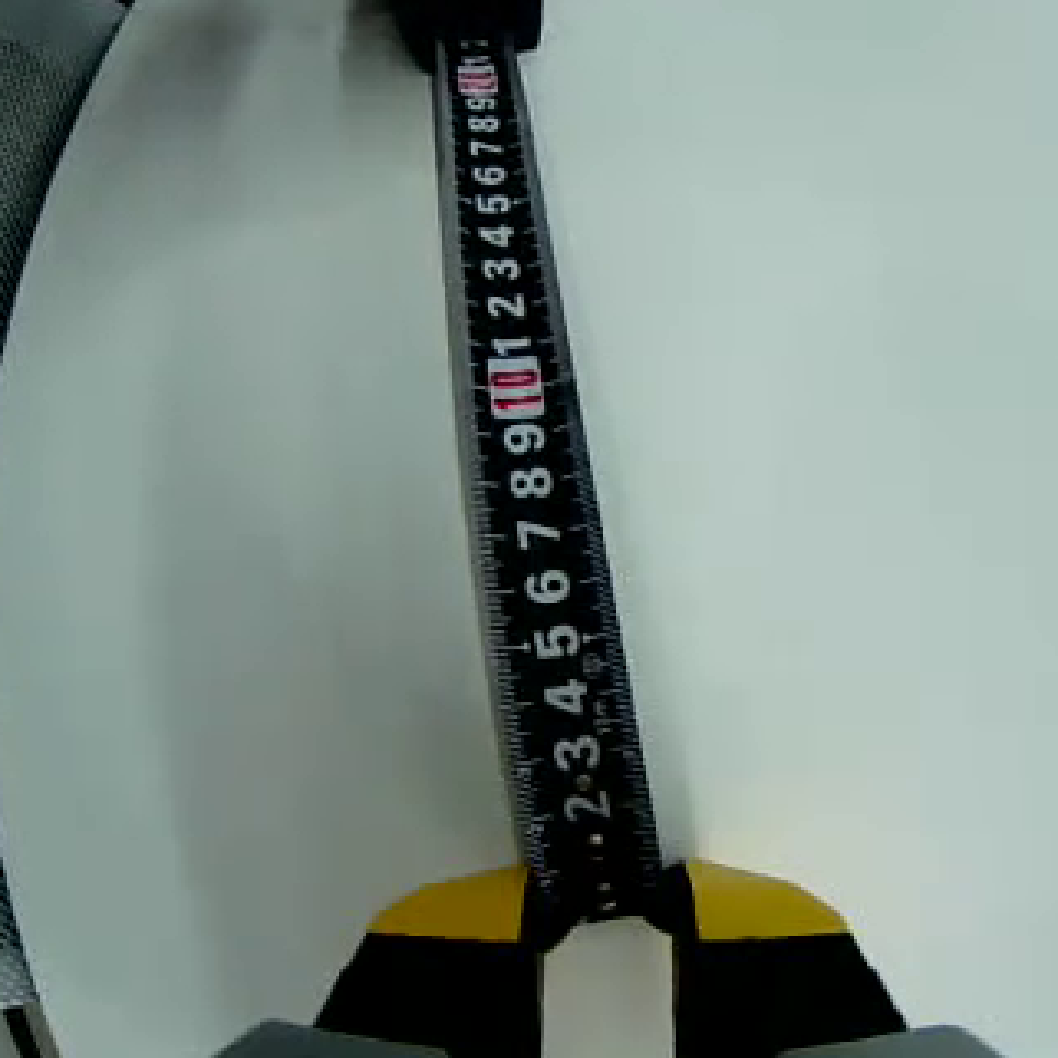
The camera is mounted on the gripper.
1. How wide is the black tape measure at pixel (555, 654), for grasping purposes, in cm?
About 2.2cm
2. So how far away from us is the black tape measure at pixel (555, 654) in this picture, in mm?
About 119mm
